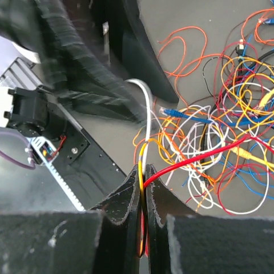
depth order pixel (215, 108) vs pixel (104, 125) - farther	Pixel (104, 125)
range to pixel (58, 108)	57.4 cm
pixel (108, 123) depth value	52.4 cm
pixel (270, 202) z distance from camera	36.0 cm
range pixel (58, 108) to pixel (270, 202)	50.5 cm
